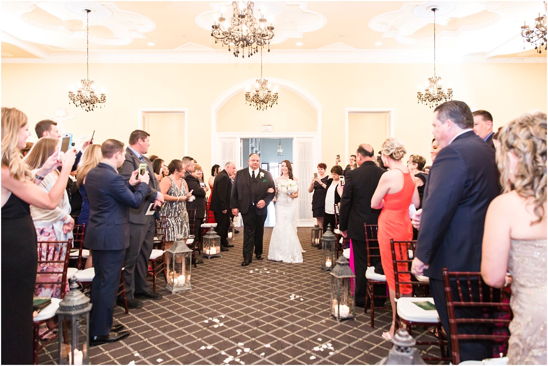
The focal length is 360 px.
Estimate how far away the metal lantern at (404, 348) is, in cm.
135.0
